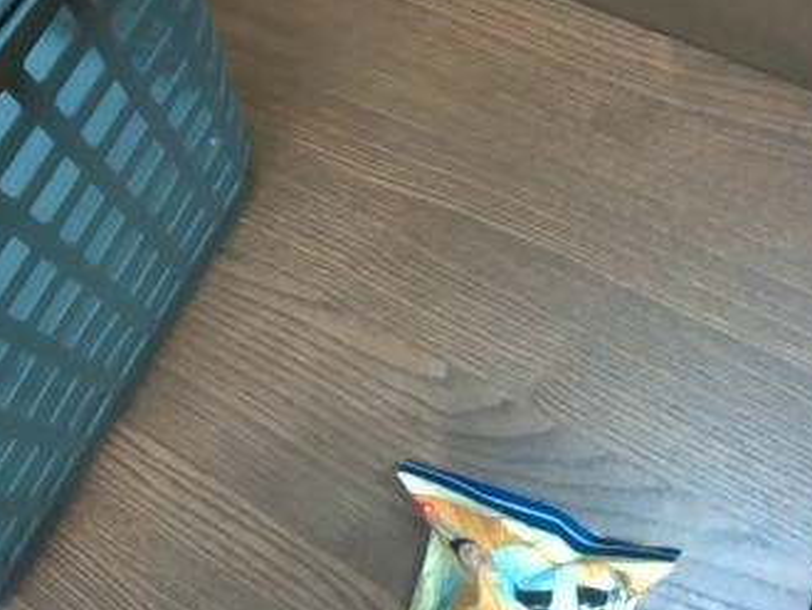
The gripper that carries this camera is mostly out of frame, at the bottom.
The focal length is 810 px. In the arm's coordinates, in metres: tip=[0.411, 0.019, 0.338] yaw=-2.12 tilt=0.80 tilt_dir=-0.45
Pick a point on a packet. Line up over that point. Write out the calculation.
Packet: at (529, 584)
Where the gripper would land: (439, 599)
Error right in the image: about 0.041 m
Error up in the image: about 0.008 m
Image right, in the arm's axes = (cos(yaw), sin(yaw)) = (cos(-2.12), sin(-2.12)) = (-0.522, -0.853)
Image up, in the arm's axes = (-sin(yaw), cos(yaw)) = (0.853, -0.522)
Move = error right * image right + error up * image up = 0.041 * (-0.522, -0.853) + 0.008 * (0.853, -0.522) = (-0.015, -0.039) m
Goal = tip + move = (0.411, 0.019) + (-0.015, -0.039) = (0.396, -0.020) m
Distance to move = sqrt((-0.015)^2 + (-0.039)^2) = 0.042 m
Lined up already (within 0.02 m)? 0.042 >= 0.02, so no
